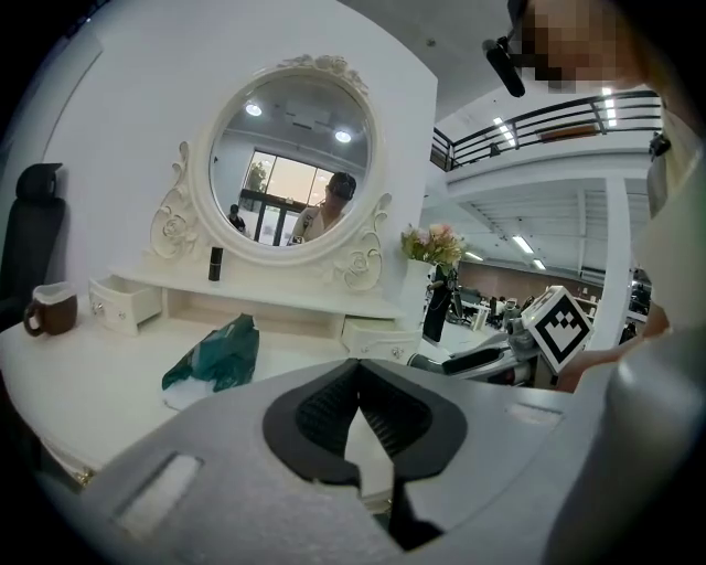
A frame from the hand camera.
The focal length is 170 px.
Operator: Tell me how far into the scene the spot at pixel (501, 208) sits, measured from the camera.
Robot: About 228.7 cm.
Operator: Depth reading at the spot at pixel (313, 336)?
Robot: About 38.3 cm.
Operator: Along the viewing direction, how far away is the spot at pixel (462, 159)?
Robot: About 244.6 cm.
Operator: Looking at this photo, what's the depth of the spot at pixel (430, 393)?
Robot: About 6.0 cm.
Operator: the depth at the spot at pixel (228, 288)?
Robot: About 30.0 cm.
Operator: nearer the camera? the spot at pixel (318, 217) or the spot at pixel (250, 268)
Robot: The spot at pixel (250, 268).
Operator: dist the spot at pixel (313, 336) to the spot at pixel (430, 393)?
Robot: About 35.9 cm.
